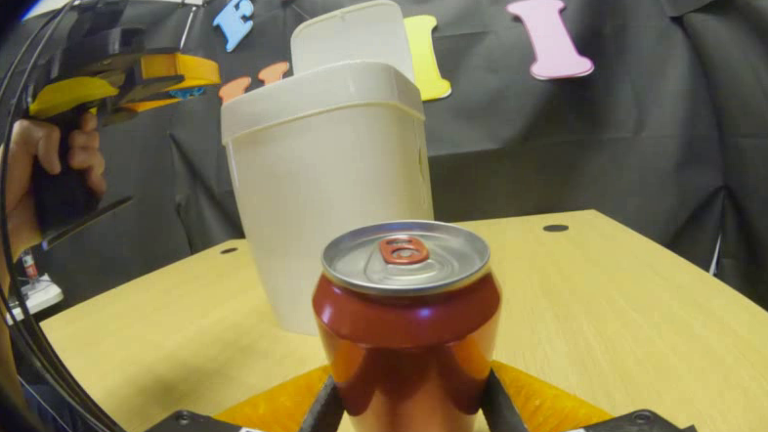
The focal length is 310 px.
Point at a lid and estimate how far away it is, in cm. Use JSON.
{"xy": [401, 258], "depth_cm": 9.5}
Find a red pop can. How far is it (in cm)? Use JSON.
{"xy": [405, 297], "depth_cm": 8.2}
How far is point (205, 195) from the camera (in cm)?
99.1
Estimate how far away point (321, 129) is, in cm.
25.5
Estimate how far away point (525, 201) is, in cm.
76.6
